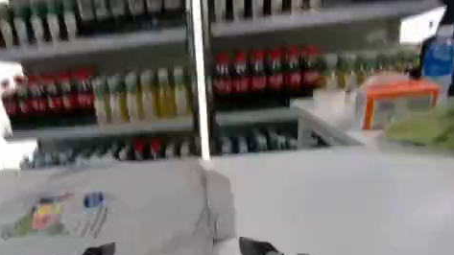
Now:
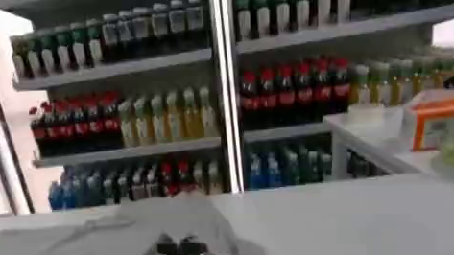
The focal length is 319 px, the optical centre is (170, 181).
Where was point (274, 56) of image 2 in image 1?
[250, 41]
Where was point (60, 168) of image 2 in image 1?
[35, 146]
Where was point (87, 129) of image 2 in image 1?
[60, 105]
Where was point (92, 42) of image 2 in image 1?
[67, 13]
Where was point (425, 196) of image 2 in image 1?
[364, 165]
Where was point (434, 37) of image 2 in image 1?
[401, 32]
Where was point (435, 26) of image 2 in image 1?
[403, 21]
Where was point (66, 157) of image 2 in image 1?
[39, 133]
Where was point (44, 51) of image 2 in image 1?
[17, 19]
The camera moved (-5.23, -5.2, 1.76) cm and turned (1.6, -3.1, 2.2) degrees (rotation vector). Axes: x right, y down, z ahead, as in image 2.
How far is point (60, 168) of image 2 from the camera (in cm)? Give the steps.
Same point in image 1: (35, 146)
Lens distortion: small
Corrected for the turn = (35, 146) rotated by (-1.6, 3.1, -2.2) degrees = (54, 160)
Parallax in y = 160 - 168 = -8 px, too small to triangulate
Estimated depth ≈ 215.0 cm
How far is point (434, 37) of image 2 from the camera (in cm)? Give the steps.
Same point in image 1: (401, 32)
Lens distortion: small
Corrected for the turn = (401, 32) rotated by (-1.6, 3.1, -2.2) degrees = (419, 28)
Parallax in x = 419 - 434 = -15 px
Pixels from centre = 419 - 170 = 249 px
Depth = (focal length · move right - pixels from centre · move ahead) / parallax = (319 · (-5.23) - 249 · 1.76) / (-15) = (-1668.37 - 438.24) / (-15) = -2106.61 / (-15) = 140.4 cm
